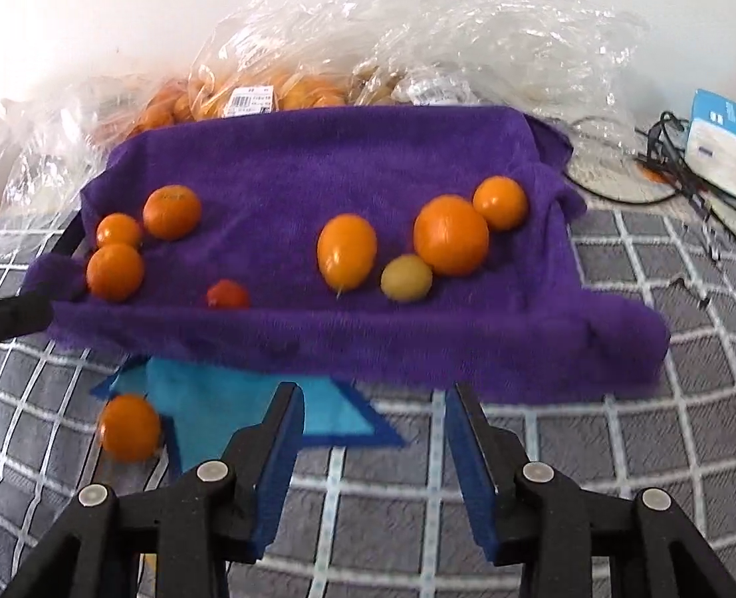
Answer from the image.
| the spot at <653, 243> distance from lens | 22.6 centimeters |
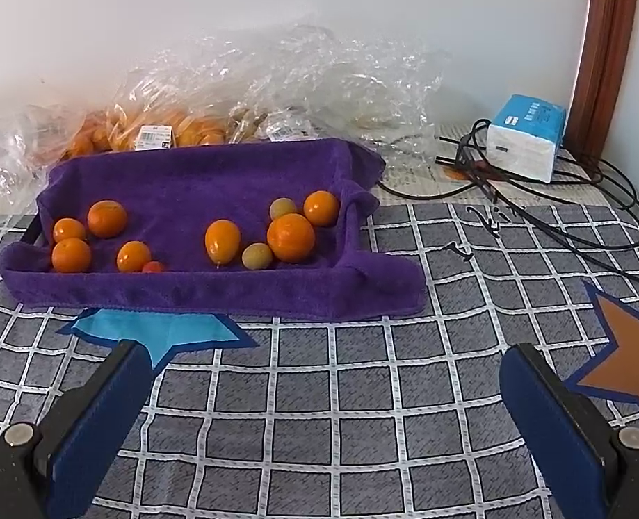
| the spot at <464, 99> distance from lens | 58.0 centimeters |
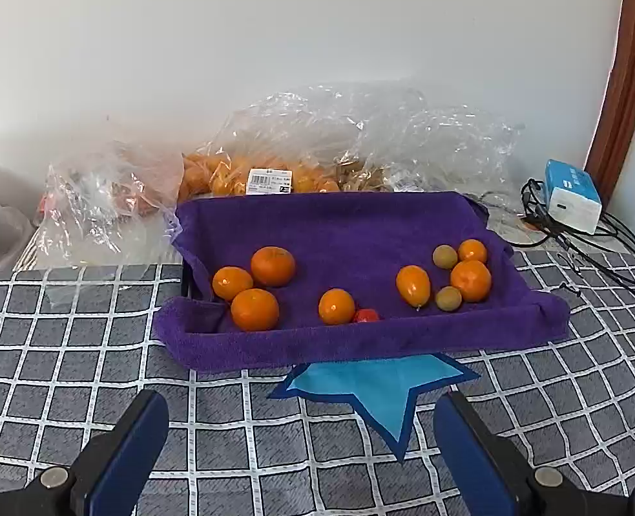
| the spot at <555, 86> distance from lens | 56.2 centimeters |
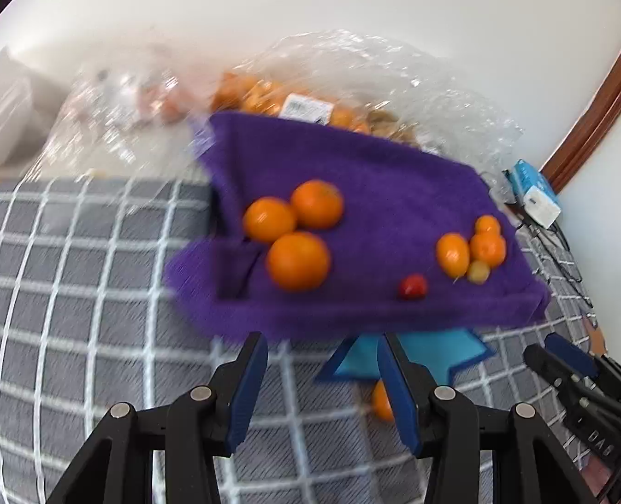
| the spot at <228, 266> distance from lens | 16.6 centimeters |
